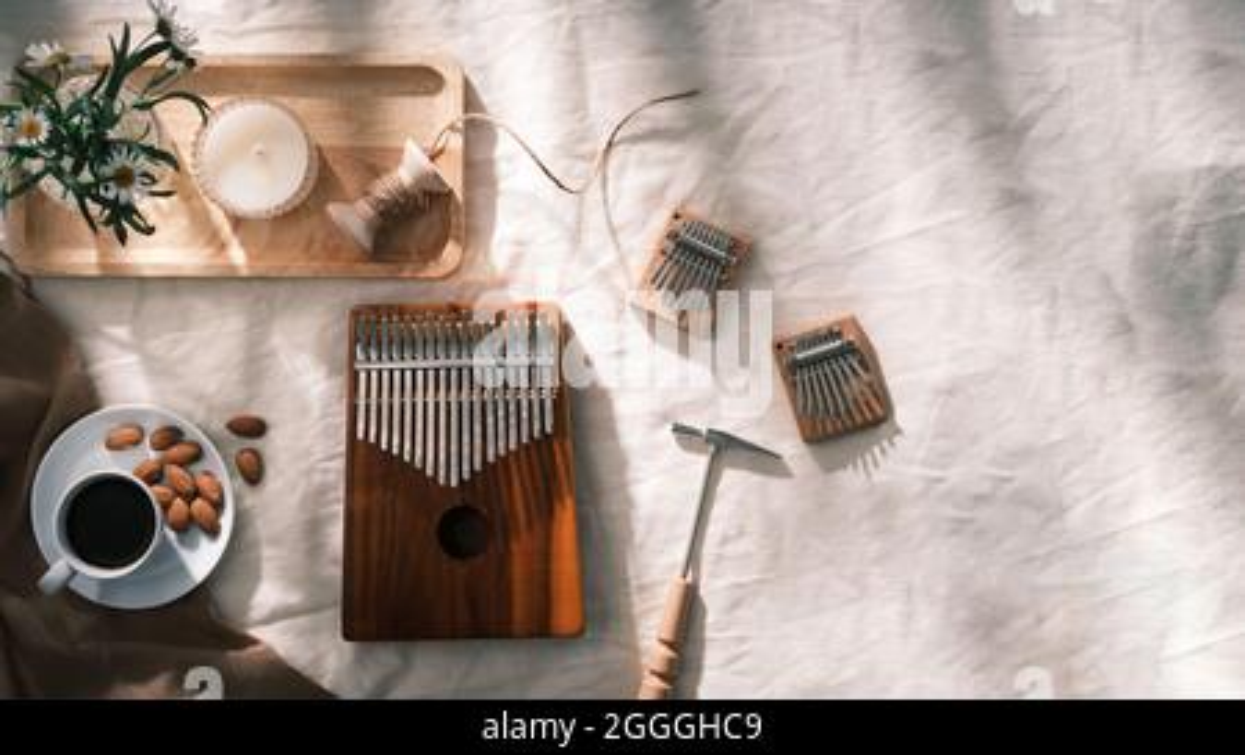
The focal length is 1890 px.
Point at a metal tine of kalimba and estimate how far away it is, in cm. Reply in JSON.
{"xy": [452, 399], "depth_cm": 101.9}
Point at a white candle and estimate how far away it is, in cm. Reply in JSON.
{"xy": [255, 159], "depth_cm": 102.4}
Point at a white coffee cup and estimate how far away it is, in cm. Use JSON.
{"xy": [92, 548], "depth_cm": 100.0}
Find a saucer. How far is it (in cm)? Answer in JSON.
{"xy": [172, 551], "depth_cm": 102.2}
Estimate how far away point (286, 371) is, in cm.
104.9
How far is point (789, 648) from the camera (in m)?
1.049
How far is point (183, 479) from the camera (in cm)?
102.2
